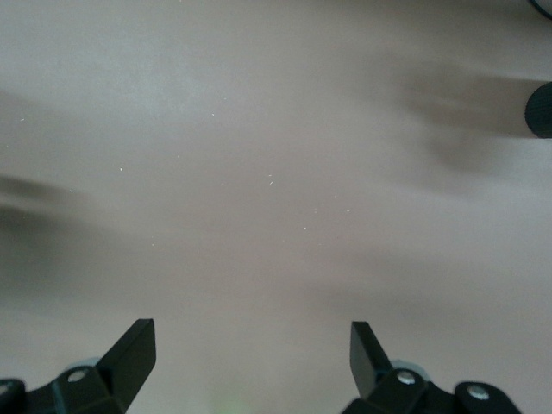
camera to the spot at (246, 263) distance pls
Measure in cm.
62.0 cm
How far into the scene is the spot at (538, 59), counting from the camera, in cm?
55.5 cm
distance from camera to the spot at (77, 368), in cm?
11.9 cm
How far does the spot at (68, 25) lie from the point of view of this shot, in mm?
552 mm
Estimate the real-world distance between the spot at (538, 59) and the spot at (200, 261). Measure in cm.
68.1 cm
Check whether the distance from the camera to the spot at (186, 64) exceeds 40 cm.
Yes
